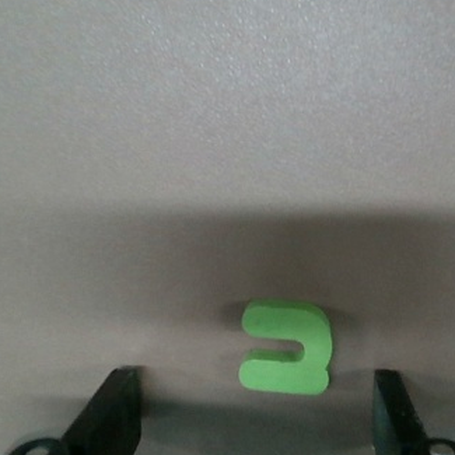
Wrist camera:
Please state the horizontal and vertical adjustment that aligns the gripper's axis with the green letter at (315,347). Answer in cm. Right 1.8cm, up 2.1cm.
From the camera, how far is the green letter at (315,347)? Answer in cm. 14.4cm.
